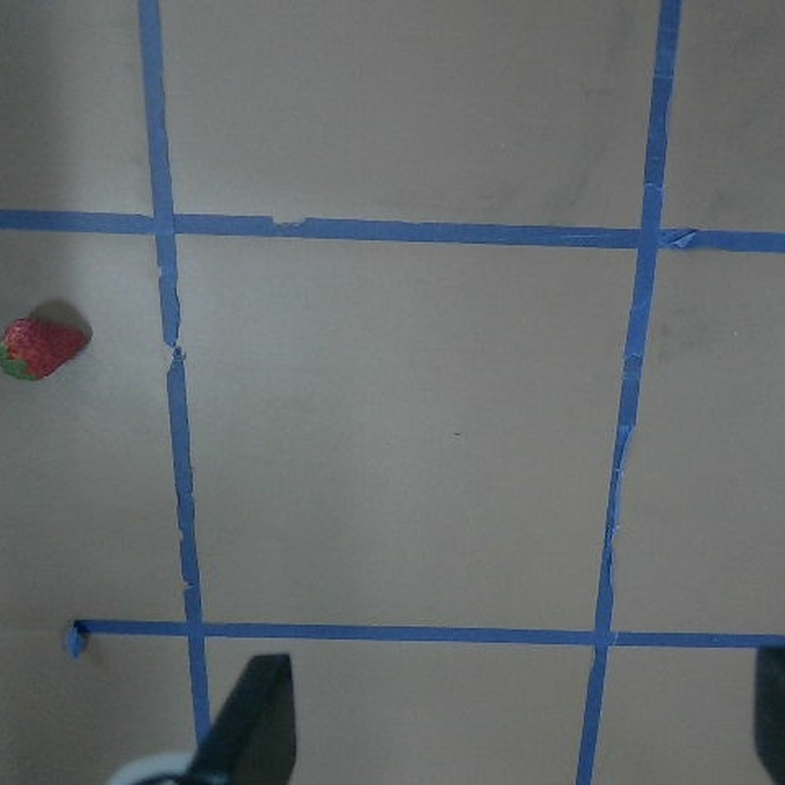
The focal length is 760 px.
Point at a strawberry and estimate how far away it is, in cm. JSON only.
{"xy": [36, 347], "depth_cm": 37.0}
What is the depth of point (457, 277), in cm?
38.9
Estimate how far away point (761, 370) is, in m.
0.407
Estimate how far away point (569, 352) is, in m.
0.402
